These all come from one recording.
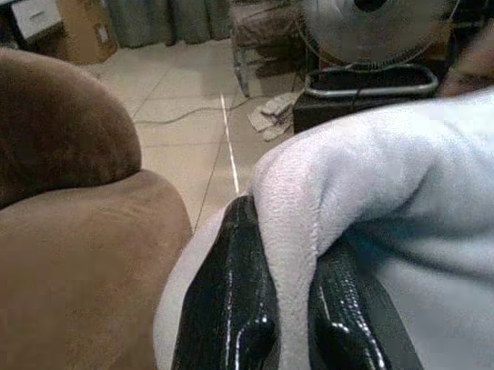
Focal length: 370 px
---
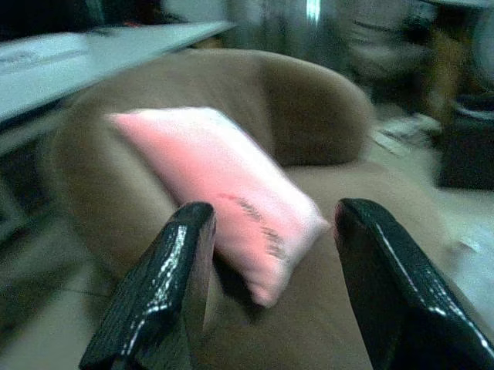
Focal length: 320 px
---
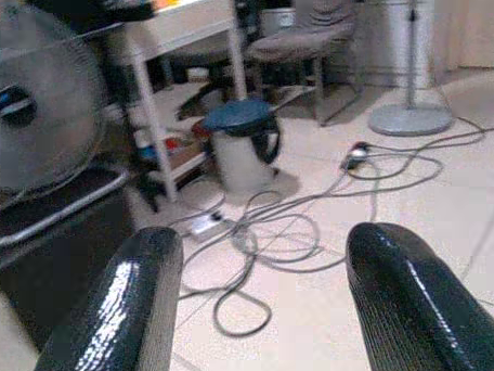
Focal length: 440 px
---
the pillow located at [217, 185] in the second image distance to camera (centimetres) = 50.2
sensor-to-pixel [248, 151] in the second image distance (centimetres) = 60.1
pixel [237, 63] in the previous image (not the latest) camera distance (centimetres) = 85.3
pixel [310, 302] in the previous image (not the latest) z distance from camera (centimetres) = 53.3
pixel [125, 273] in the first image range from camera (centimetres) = 62.8
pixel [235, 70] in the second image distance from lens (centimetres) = 84.4
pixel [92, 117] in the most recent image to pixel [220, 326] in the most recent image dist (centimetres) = 61.4
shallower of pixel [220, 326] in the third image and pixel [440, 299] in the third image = pixel [440, 299] in the third image
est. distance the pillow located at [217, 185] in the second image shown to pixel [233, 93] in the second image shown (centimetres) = 40.4
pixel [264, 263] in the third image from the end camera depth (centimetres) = 6.5
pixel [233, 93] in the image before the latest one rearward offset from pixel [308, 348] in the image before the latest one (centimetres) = 34.8
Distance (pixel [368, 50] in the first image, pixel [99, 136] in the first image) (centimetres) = 78.3
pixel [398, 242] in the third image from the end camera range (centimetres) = 9.0
